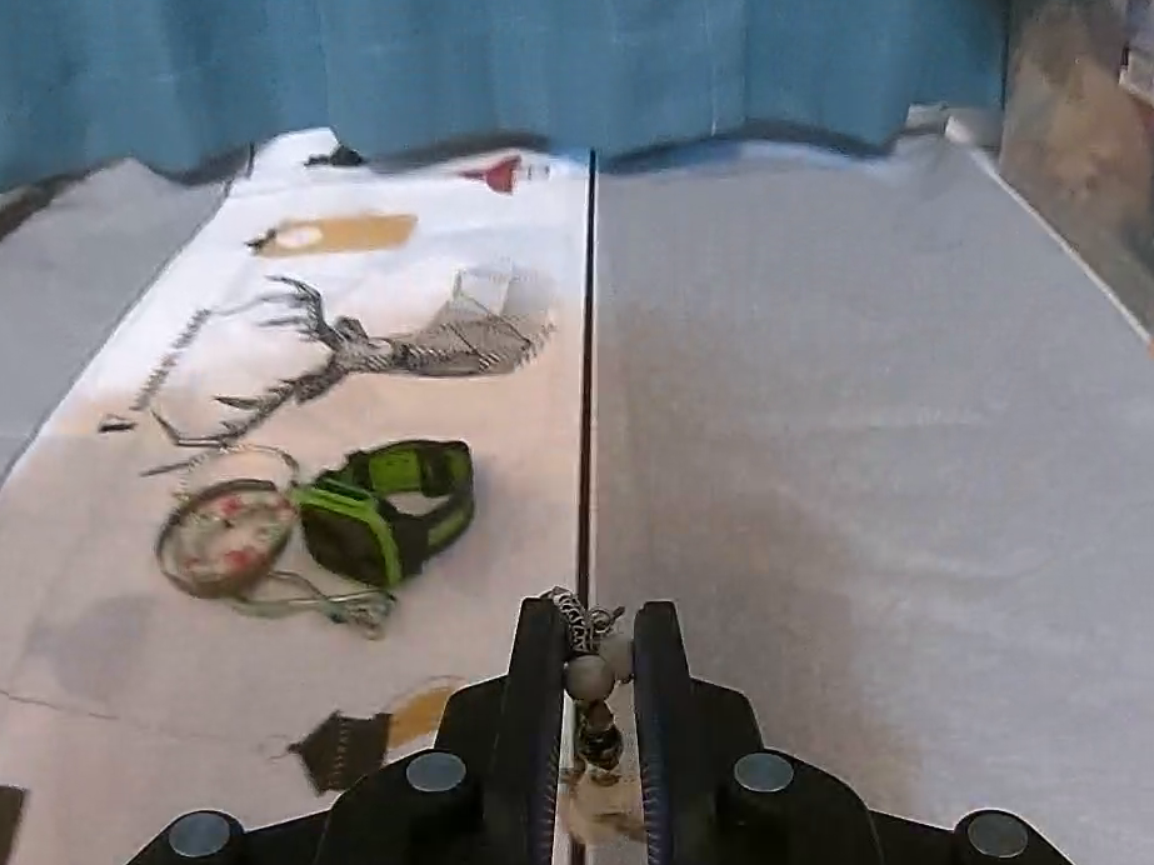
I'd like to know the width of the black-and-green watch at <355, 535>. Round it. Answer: Close to 7 cm.
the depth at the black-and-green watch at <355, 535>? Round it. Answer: Around 26 cm.
